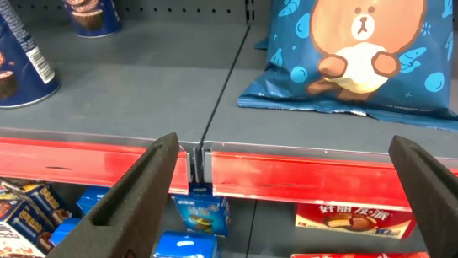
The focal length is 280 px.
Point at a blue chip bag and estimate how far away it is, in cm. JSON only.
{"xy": [360, 51], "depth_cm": 25.1}
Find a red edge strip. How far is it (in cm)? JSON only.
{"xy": [281, 178], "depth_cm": 24.8}
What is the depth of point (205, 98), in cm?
31.2
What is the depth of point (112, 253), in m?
0.067
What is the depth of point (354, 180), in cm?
24.1
